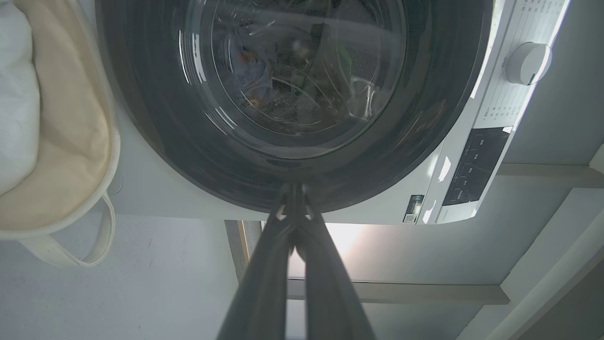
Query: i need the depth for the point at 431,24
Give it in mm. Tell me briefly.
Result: The camera is 292 millimetres from the point at 431,24.
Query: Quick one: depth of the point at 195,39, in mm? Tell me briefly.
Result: Roughly 364 millimetres.
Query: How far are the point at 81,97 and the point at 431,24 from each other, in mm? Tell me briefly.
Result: Looks like 507 millimetres.
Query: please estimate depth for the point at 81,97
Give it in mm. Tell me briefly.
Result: About 339 millimetres from the camera.
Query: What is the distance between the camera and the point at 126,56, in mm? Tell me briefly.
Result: Roughly 315 millimetres from the viewpoint.
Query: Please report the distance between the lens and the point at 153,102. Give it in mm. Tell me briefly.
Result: It's 352 millimetres away.
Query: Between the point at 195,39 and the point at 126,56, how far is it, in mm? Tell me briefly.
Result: Approximately 102 millimetres.
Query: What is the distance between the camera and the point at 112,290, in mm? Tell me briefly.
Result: I'd say 617 millimetres.
